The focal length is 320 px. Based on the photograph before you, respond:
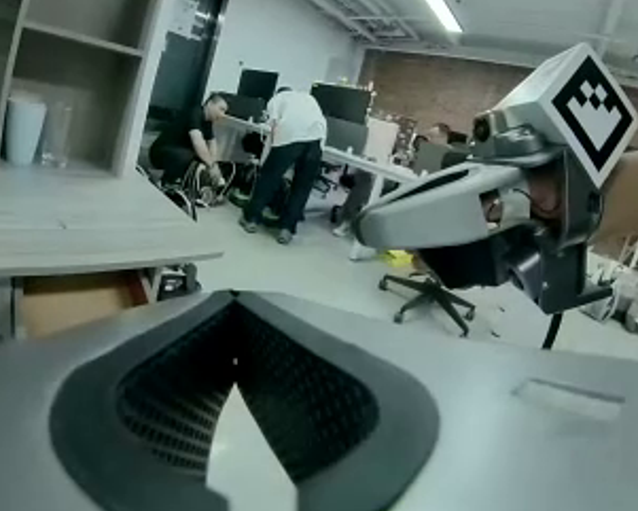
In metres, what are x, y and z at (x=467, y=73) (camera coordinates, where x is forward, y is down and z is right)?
(4.429, -2.598, 2.467)

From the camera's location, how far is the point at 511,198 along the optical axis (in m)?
0.185

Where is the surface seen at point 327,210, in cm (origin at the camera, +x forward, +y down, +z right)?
(372.0, -49.5, 10.4)

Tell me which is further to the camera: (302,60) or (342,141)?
(302,60)

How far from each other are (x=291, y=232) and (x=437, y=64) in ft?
13.436

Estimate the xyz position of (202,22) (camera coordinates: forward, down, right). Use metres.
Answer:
(2.859, -2.670, -1.275)

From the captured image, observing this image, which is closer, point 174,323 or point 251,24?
point 174,323

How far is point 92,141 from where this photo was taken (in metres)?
0.591

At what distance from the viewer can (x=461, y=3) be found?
10.568ft

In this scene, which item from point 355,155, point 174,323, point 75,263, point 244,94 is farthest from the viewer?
point 244,94

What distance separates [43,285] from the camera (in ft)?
1.257

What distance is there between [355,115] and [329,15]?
9.946 feet

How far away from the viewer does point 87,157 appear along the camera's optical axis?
1.986ft

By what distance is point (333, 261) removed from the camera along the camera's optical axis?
2493 millimetres

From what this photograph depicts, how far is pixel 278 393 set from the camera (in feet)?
0.323

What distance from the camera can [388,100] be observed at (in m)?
5.095

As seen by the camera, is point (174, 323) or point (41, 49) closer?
point (174, 323)

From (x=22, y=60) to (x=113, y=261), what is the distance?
1.670 feet

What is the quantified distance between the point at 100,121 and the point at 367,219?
703 mm

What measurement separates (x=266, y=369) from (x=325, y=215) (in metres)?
3.486

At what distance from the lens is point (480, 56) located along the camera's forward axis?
4.192 meters

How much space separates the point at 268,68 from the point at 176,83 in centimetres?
138.2

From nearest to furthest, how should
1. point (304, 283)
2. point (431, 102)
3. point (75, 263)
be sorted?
1. point (75, 263)
2. point (304, 283)
3. point (431, 102)
